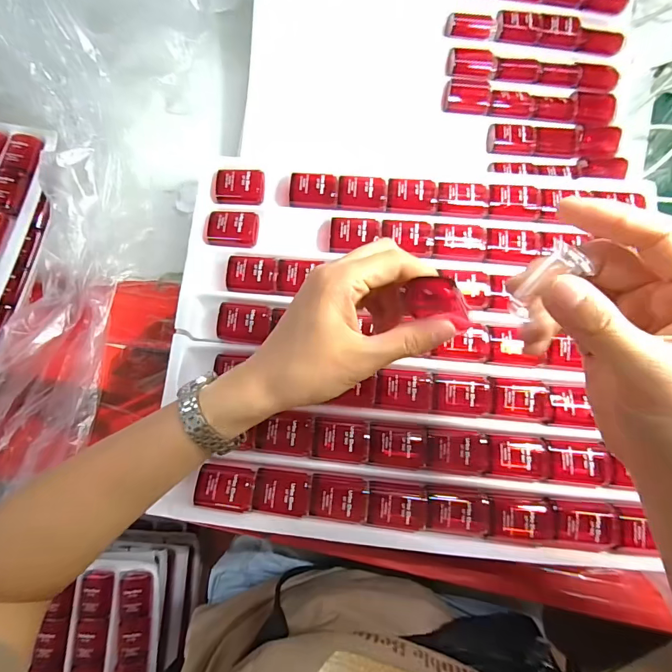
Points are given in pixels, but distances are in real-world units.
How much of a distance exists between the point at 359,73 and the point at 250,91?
0.12 m

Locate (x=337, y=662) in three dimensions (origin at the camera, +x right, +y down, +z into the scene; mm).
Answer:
(0, 224, 284)

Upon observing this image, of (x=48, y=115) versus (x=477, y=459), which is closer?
(x=477, y=459)

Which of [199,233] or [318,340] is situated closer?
[318,340]

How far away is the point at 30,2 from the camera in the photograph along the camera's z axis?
0.32m

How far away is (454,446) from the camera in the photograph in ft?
1.00

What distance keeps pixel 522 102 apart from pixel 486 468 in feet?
1.19

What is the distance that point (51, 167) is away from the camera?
0.36 m

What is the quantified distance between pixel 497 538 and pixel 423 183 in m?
0.28

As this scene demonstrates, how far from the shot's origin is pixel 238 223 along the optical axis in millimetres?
339

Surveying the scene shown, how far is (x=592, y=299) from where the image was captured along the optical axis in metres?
0.17

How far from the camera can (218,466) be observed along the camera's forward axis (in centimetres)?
30.6

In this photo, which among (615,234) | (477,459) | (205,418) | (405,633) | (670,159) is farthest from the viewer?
(670,159)

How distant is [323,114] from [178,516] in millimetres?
420

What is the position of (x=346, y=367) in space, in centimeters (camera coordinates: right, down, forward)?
(0.5, 1.6, 21.4)

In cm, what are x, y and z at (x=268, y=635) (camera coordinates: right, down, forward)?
(-5.3, 23.2, 31.7)

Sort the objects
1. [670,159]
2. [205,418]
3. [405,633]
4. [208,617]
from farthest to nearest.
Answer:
[670,159], [208,617], [405,633], [205,418]

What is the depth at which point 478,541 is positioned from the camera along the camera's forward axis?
0.998ft

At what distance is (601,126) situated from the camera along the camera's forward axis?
427mm

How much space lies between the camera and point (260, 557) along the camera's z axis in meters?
0.43

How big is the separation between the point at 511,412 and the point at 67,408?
385 millimetres

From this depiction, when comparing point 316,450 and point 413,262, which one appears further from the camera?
point 316,450

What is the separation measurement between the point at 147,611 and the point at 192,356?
33.8 cm
